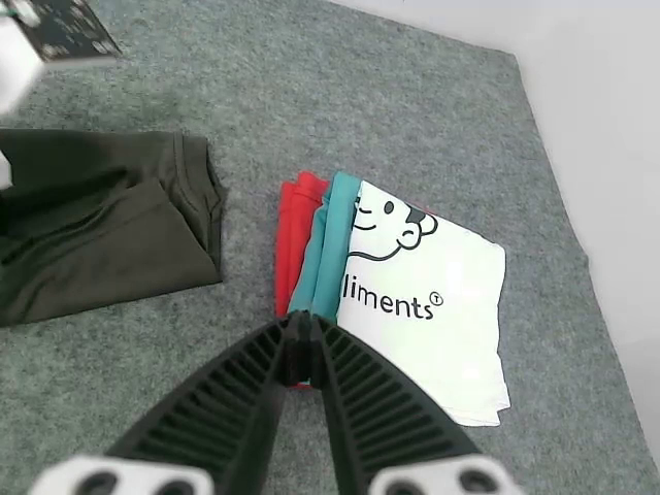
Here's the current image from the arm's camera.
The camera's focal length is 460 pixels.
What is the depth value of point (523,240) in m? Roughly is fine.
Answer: Roughly 0.49 m.
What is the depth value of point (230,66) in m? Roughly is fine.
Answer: Roughly 0.43 m.
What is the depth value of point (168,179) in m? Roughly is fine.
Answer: Roughly 0.35 m.
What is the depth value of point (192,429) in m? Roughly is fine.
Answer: Roughly 0.09 m.
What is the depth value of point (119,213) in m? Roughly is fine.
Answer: Roughly 0.33 m.
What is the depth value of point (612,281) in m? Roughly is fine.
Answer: Roughly 0.49 m.
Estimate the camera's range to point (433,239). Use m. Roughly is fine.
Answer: Roughly 0.39 m.
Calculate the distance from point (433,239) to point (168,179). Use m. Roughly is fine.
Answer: Roughly 0.22 m.
